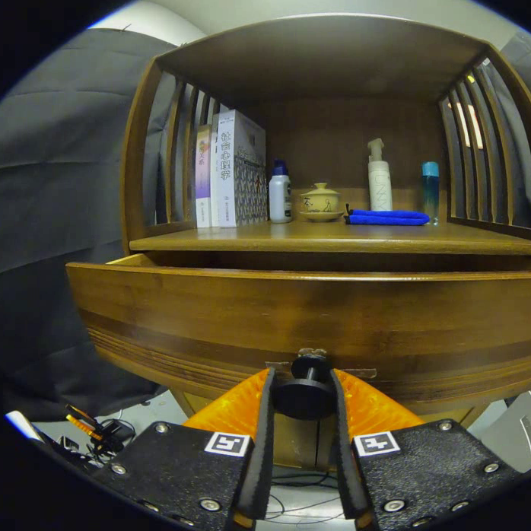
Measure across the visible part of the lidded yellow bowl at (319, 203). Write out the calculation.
True span ≈ 7.1 cm
Edges: (301, 201), (339, 201)
Span in pixels = 339 - 301 = 38 px
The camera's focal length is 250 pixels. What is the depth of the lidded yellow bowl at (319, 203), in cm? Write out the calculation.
Depth = focal length * true span / span in pixels = 250 * 7.1 / 38 = 46.7 cm
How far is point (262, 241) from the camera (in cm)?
24.8
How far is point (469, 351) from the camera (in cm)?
14.2
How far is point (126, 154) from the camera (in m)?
0.238
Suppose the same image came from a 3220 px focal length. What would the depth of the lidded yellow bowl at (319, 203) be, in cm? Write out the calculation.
Depth = focal length * true span / span in pixels = 3220 * 7.1 / 38 = 601.6 cm
